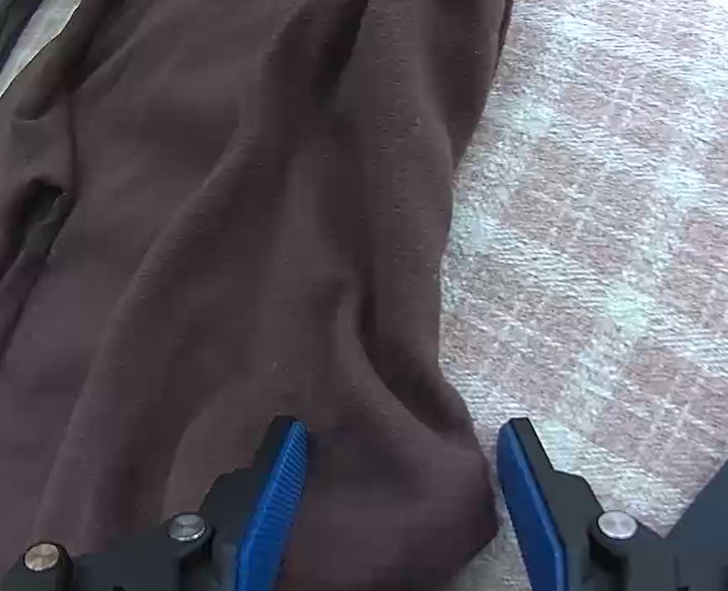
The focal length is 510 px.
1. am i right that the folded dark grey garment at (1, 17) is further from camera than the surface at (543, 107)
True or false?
true
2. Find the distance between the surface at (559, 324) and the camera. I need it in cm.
approx. 13.7 cm
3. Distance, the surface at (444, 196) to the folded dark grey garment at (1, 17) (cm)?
approx. 44.9 cm
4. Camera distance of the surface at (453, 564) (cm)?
approx. 11.7 cm
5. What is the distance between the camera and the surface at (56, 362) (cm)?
approx. 19.3 cm
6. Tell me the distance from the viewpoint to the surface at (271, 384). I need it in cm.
approx. 14.2 cm
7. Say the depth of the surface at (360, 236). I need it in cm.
approx. 13.8 cm
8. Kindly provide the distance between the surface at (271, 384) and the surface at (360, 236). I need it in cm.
approx. 4.8 cm
